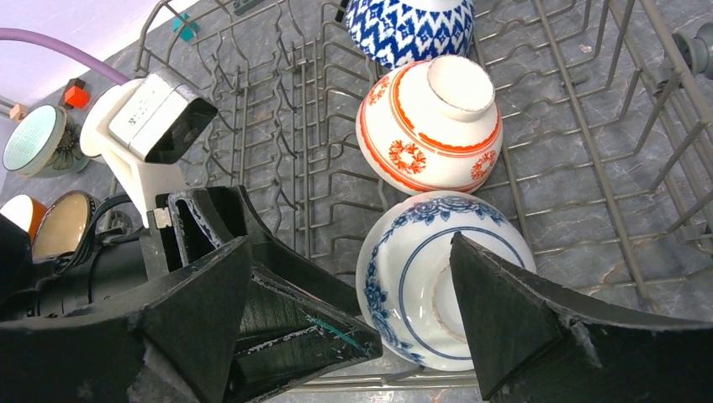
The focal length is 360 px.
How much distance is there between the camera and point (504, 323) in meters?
0.10

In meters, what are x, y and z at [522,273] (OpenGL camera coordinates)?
(0.047, -0.020, -0.102)

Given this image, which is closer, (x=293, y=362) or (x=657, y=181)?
(x=293, y=362)

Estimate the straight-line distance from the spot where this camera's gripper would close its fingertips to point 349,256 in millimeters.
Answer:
178

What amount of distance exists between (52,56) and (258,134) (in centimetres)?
58.2

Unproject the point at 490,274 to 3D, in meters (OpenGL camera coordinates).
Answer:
(0.040, -0.021, -0.107)

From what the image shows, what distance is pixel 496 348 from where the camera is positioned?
0.10 meters

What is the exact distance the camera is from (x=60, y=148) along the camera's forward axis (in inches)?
20.59

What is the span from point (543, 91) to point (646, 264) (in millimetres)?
150

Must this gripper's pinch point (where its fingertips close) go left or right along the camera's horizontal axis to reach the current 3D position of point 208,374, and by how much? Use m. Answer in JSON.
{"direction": "left", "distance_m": 0.041}

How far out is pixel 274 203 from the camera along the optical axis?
1.239 ft

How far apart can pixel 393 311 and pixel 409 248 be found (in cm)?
3.6

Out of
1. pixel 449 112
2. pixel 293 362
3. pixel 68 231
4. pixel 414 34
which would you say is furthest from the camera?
pixel 68 231

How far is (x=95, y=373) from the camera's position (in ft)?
0.20

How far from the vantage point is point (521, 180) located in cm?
28.1

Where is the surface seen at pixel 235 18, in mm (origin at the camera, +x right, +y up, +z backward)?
(-176, 274, -535)

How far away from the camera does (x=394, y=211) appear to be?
23.5 cm

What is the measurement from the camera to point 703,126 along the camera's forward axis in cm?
17.0

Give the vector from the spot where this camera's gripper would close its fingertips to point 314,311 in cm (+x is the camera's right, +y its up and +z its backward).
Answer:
(-1.7, -3.6, -2.5)

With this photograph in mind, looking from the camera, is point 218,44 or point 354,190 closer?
point 354,190

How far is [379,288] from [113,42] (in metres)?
0.76

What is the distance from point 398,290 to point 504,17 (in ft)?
0.93

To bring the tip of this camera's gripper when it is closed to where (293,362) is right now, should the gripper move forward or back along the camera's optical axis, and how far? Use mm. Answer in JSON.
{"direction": "forward", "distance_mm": 23}

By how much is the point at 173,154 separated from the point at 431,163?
15.4 centimetres

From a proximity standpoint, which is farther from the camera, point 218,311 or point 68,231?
point 68,231

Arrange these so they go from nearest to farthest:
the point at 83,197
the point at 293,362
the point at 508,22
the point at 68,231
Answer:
the point at 293,362 → the point at 508,22 → the point at 83,197 → the point at 68,231

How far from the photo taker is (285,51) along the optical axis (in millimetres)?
447
